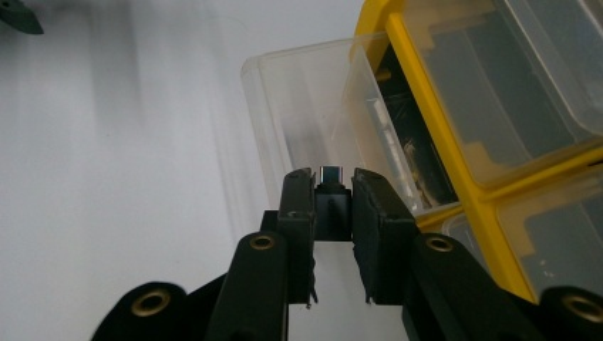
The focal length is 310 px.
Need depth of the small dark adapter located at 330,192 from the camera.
About 10.0 centimetres.

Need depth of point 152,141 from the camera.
About 28.1 centimetres.

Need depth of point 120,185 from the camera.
About 26.6 centimetres.

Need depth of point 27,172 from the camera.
About 26.5 centimetres.

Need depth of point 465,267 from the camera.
About 6.2 centimetres.

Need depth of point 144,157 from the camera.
About 27.5 centimetres.

